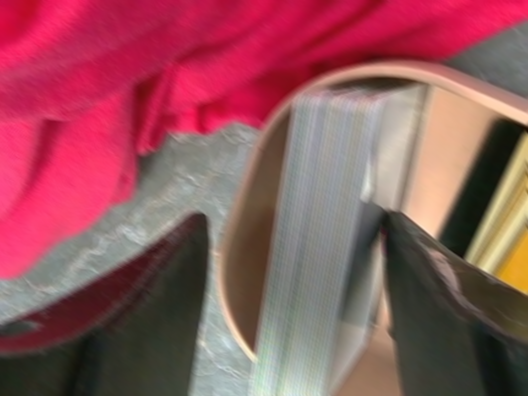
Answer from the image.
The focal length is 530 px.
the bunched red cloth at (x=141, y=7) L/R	Left.
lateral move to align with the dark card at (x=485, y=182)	Right: 0.059m.
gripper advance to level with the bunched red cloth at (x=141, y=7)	0.013m.
